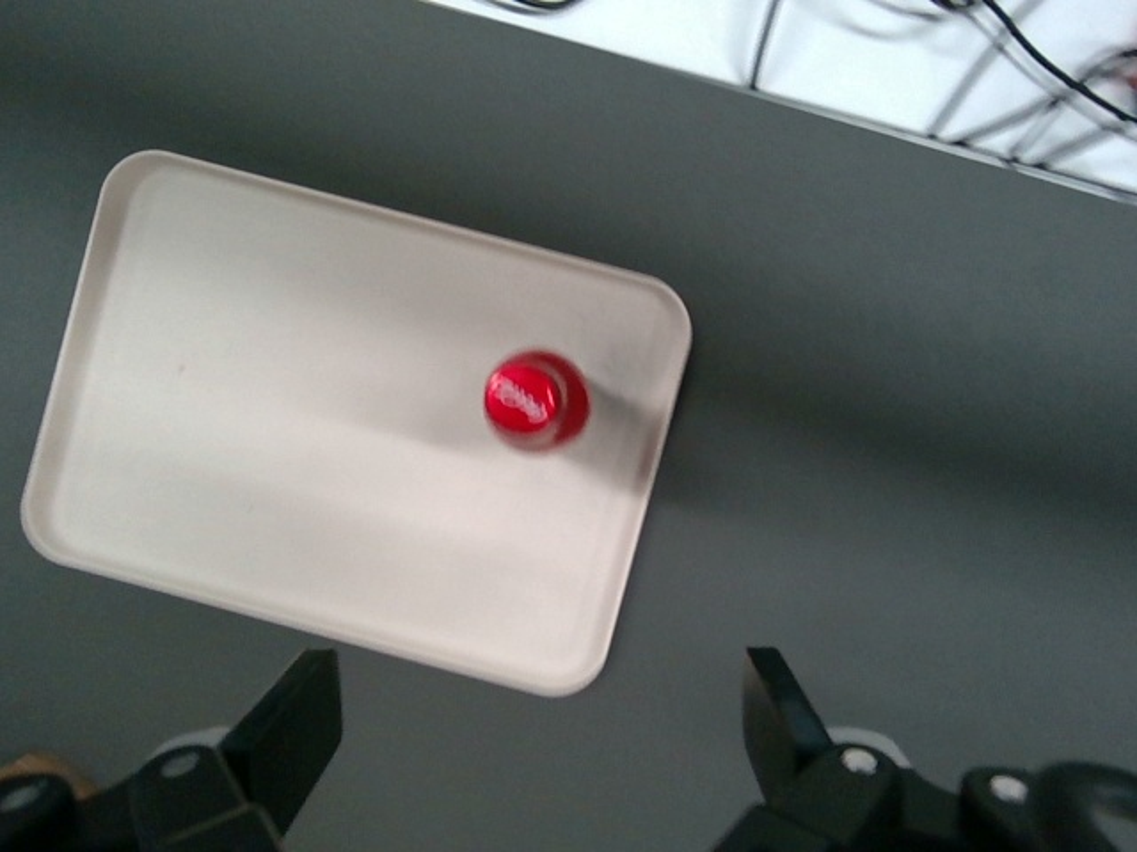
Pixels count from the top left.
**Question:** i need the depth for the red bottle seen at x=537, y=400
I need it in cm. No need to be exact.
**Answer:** ~25 cm

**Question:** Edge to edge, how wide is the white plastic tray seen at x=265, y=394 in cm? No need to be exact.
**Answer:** ~27 cm

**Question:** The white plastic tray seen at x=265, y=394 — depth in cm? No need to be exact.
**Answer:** ~43 cm

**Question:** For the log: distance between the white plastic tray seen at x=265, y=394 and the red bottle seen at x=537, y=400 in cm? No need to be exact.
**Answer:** ~26 cm

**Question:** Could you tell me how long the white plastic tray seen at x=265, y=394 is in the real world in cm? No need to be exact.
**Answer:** ~38 cm

